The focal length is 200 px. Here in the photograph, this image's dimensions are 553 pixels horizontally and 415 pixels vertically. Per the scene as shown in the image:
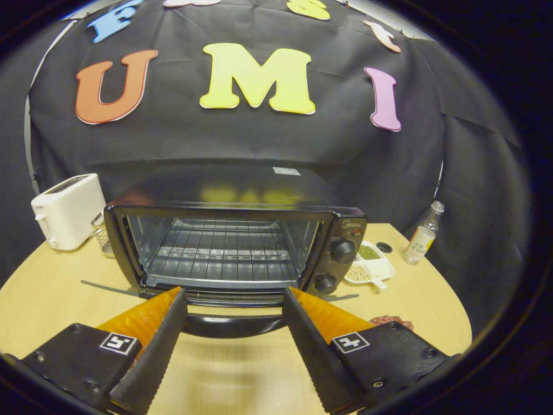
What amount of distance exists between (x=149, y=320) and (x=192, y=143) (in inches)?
21.83

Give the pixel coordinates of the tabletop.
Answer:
(43, 299)

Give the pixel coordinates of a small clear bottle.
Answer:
(424, 233)

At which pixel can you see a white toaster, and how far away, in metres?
(67, 212), 0.269 metres

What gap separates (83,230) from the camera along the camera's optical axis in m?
0.327

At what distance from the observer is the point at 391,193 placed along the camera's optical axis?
0.759 meters

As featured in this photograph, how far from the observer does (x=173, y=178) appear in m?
0.290

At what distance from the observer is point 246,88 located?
0.492 metres

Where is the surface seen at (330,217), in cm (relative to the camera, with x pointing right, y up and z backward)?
(6.4, -1.3, -23.3)

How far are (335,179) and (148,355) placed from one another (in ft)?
2.287

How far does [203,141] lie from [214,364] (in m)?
0.596

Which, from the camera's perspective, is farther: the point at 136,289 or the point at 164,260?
the point at 164,260

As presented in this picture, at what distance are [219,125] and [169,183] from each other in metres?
0.347

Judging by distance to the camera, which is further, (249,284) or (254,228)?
(254,228)

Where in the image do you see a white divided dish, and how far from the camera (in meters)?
(371, 264), 0.420 meters

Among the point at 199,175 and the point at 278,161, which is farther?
the point at 278,161

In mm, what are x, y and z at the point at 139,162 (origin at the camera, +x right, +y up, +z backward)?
(-405, 165, -494)

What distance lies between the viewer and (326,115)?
573 mm

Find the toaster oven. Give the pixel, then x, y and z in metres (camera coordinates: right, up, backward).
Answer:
(236, 248), at (-0.073, -0.089, -0.364)

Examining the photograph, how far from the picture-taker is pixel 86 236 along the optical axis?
0.338 metres

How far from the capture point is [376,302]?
323 millimetres

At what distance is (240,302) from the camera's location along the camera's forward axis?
0.275m
